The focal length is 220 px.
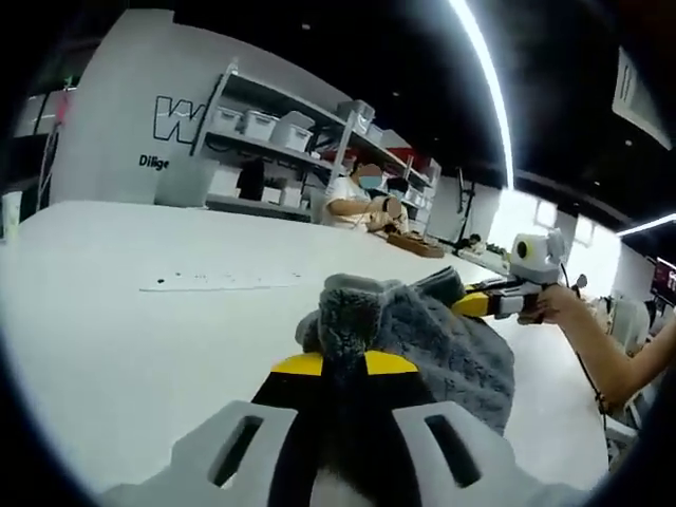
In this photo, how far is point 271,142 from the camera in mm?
1943

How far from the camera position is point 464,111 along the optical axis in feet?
8.285

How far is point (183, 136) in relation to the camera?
5.377ft

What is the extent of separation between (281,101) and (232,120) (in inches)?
22.64

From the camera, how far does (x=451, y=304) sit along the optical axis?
0.781ft

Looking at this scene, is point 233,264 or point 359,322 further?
point 233,264

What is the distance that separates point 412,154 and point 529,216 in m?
3.408

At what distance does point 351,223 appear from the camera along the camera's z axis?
1.454m

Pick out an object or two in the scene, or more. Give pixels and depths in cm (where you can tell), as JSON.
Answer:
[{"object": "seated person", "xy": [353, 201], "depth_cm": 137.4}, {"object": "white tabletop", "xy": [137, 338]}, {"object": "grey towel", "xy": [423, 342]}]

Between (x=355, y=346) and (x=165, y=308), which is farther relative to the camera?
(x=165, y=308)

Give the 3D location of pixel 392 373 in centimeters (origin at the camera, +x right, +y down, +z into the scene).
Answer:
(2.1, 4.8, 8.0)

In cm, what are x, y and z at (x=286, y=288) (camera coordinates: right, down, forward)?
(-8.2, 5.2, 32.4)

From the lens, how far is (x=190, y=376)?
12.0cm

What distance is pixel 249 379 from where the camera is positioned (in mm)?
143

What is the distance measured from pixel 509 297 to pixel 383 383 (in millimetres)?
234

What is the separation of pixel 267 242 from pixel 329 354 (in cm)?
49.8

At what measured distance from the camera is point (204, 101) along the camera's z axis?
1619mm

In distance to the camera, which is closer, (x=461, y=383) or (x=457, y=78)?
(x=461, y=383)
